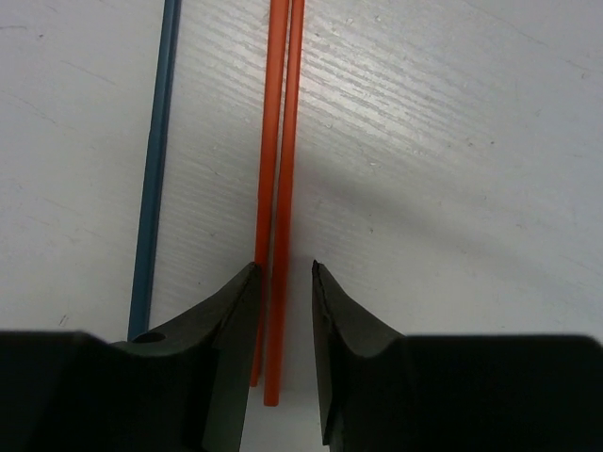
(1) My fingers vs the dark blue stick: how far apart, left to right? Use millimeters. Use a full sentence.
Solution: Centering the tool tip on the dark blue stick calls for a sideways translation of 49 millimeters left.
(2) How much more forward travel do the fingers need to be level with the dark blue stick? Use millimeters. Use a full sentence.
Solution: Only counting the approach direction, the dark blue stick is forward of the fingertip plane by 35 millimeters.
